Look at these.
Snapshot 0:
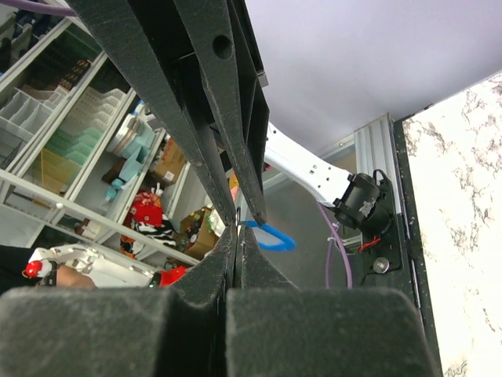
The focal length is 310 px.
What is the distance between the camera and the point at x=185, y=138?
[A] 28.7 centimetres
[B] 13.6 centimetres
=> [B] 13.6 centimetres
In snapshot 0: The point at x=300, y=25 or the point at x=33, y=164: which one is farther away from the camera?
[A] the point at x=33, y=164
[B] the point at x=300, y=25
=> [A] the point at x=33, y=164
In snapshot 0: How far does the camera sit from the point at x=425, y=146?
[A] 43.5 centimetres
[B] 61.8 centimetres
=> [B] 61.8 centimetres
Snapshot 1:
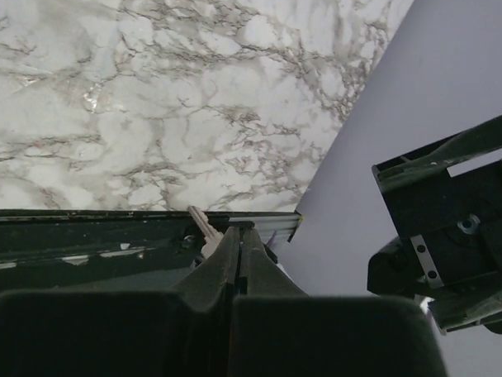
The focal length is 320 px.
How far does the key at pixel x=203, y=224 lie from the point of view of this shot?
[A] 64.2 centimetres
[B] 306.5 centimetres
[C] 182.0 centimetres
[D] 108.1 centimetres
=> [A] 64.2 centimetres
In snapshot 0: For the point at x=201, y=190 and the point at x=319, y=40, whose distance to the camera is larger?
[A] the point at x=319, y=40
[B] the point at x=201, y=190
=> [B] the point at x=201, y=190
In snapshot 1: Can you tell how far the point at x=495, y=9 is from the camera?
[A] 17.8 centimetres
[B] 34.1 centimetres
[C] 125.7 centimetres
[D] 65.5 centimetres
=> [D] 65.5 centimetres
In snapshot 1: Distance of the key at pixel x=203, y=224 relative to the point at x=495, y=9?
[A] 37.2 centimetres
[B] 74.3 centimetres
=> [B] 74.3 centimetres
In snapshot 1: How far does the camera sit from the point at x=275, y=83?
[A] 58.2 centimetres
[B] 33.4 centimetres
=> [A] 58.2 centimetres
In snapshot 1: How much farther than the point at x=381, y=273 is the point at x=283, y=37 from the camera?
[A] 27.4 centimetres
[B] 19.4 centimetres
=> [B] 19.4 centimetres
